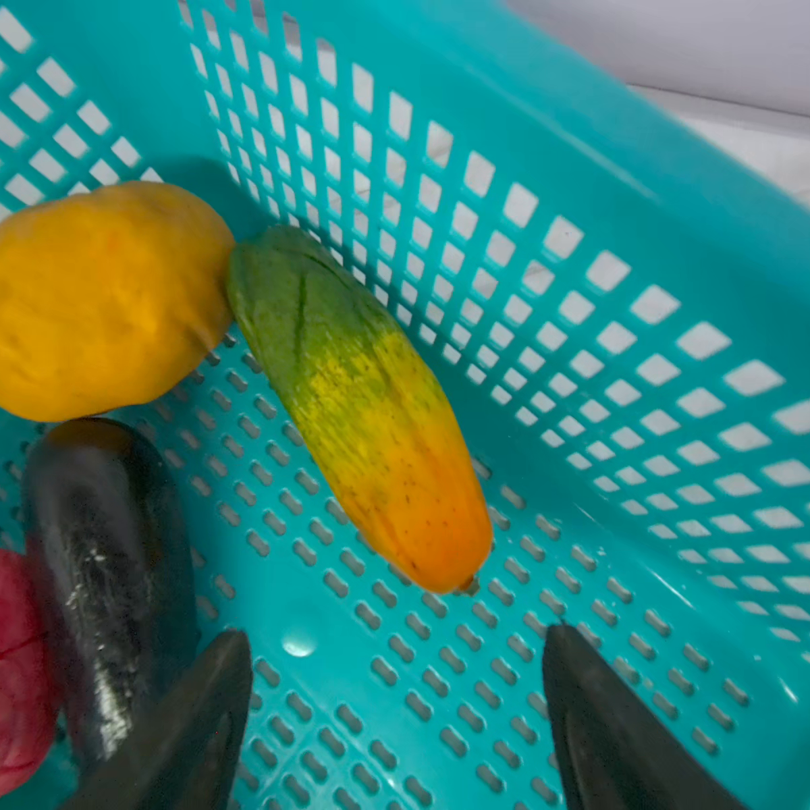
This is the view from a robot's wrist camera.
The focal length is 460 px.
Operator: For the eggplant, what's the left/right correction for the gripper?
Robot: Left: 7.9 cm.
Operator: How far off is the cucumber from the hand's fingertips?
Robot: 5.5 cm.
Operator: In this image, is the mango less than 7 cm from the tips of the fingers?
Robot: No.
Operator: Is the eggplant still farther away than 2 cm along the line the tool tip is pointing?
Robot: Yes.
